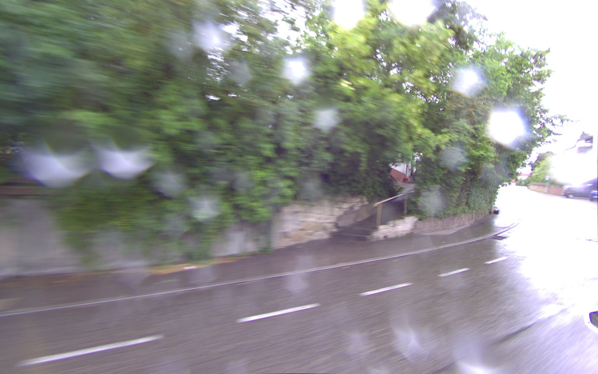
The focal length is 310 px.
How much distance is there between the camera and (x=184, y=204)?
627 cm

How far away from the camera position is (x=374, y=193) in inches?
496

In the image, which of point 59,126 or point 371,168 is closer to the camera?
point 59,126

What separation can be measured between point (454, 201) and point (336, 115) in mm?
8095

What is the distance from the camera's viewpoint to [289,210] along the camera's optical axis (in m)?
8.04

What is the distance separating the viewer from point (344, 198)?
1031 centimetres

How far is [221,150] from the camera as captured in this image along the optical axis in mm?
7057

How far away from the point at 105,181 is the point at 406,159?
6885mm

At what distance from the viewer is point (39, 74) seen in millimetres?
4052

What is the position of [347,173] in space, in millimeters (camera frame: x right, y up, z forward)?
(1442, 476, 9535)

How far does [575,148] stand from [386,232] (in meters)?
80.9

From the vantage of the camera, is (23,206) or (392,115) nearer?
(23,206)

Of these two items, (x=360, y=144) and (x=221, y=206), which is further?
(x=360, y=144)

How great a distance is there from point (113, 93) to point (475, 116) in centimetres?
1274

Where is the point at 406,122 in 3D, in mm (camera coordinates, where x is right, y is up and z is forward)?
(2944, 1782, 8590)

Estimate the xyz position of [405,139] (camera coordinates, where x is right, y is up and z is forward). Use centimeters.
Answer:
(285, 130, 837)

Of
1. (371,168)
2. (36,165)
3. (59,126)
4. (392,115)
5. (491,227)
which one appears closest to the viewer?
(59,126)

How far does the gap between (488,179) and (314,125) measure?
1214 cm

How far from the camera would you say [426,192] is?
10969 millimetres

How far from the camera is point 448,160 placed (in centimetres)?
1129

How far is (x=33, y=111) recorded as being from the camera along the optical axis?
4523 millimetres

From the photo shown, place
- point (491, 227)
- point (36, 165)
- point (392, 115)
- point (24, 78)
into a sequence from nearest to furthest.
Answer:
point (24, 78) < point (36, 165) < point (392, 115) < point (491, 227)

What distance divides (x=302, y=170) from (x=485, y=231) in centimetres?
808
